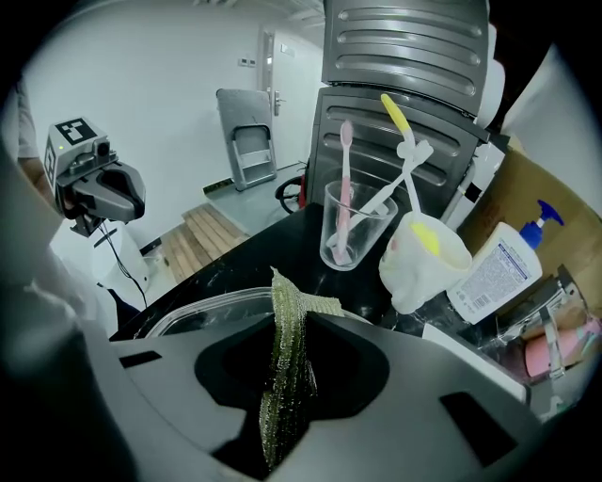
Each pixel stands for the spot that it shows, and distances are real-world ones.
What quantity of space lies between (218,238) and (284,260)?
114.6 cm

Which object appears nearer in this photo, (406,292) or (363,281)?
(406,292)

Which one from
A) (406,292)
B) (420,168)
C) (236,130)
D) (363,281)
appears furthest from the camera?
(236,130)

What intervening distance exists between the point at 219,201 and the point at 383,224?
171.8cm

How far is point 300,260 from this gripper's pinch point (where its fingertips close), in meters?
0.100

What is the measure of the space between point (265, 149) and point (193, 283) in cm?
186.5

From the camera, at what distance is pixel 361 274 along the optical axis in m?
0.192

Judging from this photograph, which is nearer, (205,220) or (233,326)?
(233,326)

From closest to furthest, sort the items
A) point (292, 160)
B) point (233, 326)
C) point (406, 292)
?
point (233, 326) → point (406, 292) → point (292, 160)

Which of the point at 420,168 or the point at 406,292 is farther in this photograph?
the point at 420,168

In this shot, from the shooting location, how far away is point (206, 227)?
4.007 ft

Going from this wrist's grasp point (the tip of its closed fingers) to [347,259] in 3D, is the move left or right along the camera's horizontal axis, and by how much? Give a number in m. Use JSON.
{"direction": "right", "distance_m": 0.071}

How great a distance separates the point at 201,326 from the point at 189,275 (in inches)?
45.76

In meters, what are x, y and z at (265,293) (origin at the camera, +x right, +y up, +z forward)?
(-0.038, -0.058, 0.152)

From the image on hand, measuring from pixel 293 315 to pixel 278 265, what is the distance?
10.3 centimetres

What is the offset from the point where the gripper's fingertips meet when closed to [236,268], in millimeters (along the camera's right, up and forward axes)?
(-79, 16, 76)

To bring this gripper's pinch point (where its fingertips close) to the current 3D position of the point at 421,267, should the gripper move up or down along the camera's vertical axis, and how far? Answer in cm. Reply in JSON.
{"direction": "up", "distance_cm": 2.7}

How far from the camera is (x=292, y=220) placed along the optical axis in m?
0.268

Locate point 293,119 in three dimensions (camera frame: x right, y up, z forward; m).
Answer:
(-0.086, 1.877, 1.773)

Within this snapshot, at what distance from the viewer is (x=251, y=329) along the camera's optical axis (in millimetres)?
70

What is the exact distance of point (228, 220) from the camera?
128.4 centimetres

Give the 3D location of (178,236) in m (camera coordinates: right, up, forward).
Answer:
(-1.298, 0.053, 1.248)

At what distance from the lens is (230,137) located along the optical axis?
3.883 ft

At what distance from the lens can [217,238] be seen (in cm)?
112.6

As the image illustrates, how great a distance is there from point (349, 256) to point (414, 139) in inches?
6.95

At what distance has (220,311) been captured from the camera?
136 millimetres

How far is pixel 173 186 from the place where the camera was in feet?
3.834
